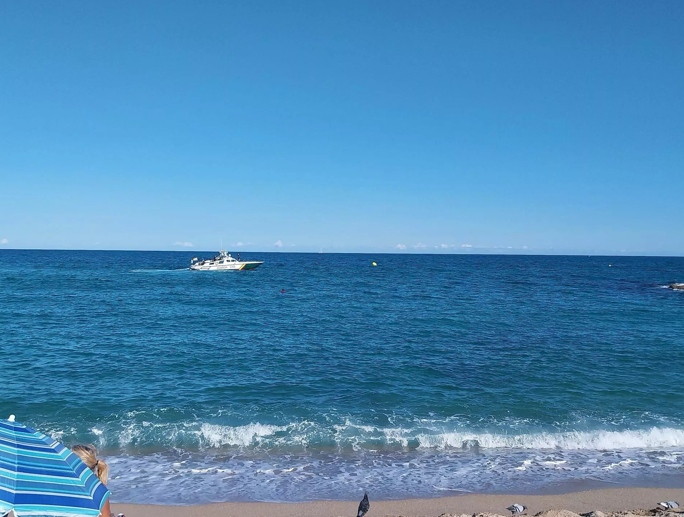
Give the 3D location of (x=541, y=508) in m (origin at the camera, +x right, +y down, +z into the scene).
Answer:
(4.74, 5.95, 10.54)

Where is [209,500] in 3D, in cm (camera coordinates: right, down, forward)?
(-324, 592, 1081)

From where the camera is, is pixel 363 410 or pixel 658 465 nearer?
pixel 658 465

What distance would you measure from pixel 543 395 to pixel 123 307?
33671mm

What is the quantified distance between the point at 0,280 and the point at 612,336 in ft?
227

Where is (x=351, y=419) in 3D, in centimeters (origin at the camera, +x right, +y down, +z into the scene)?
(32, 565, 1557)

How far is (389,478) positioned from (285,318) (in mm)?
23267

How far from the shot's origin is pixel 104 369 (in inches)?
808

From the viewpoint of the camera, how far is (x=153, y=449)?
1358 centimetres

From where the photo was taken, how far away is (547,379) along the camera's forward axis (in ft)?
65.2

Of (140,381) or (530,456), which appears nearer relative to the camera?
(530,456)

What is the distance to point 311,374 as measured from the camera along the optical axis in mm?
20298

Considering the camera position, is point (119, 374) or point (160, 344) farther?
point (160, 344)

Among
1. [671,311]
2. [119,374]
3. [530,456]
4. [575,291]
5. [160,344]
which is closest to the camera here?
[530,456]

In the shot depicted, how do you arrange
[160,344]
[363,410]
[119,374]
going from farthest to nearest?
[160,344] > [119,374] > [363,410]

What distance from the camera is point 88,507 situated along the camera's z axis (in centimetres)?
521

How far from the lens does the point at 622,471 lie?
1249cm

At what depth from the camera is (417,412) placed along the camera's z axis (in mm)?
16336

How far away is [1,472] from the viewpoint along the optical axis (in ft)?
17.3

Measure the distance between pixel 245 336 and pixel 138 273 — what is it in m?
57.0

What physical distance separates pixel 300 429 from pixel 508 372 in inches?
429

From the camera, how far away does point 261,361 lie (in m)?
22.5

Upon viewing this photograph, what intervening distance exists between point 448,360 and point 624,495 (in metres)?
11.7
